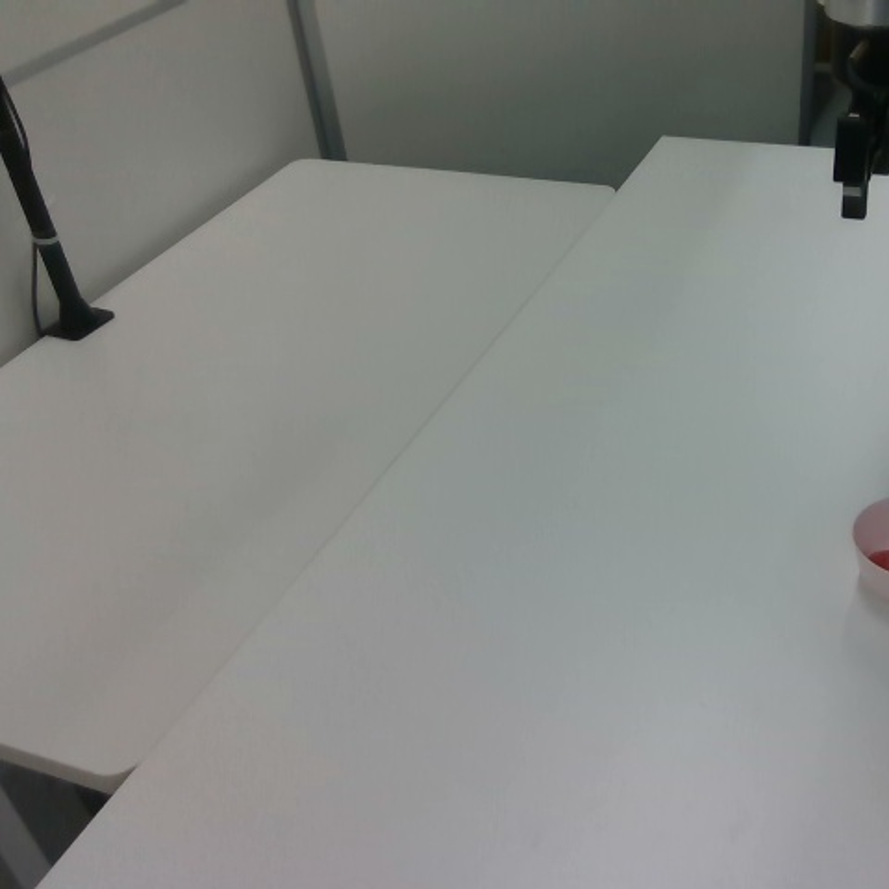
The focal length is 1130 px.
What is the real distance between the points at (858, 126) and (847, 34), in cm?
7.7
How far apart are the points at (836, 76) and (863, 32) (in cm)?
4.2
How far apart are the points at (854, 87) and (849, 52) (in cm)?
3.0
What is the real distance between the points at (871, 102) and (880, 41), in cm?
5.2
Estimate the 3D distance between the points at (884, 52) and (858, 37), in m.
0.025
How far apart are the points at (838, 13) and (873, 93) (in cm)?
7.3
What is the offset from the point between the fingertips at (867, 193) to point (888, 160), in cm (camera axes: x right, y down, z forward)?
2.4, -3.6, 1.7
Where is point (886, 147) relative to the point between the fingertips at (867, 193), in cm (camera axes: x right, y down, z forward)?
2.0, -4.6, 1.1
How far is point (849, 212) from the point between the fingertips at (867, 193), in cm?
5.7
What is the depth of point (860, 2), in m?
0.911
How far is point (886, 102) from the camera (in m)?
1.001
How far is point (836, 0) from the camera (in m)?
0.926
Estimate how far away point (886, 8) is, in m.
0.908
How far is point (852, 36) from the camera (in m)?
0.941
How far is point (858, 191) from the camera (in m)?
0.997
